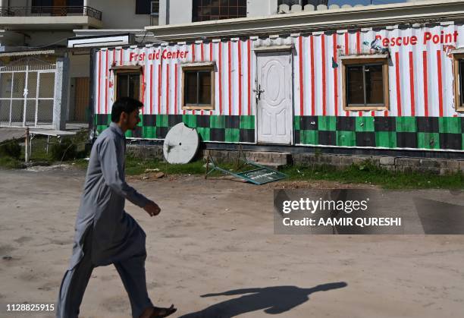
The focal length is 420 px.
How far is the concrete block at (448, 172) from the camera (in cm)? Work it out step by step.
Edges: (439, 171), (459, 171)
Physical size: about 42.9 cm
Apparent size = 459 - 439 = 20 px
Depth = focal length * physical size / apparent size = 420 * 42.9 / 20 = 900.9 cm
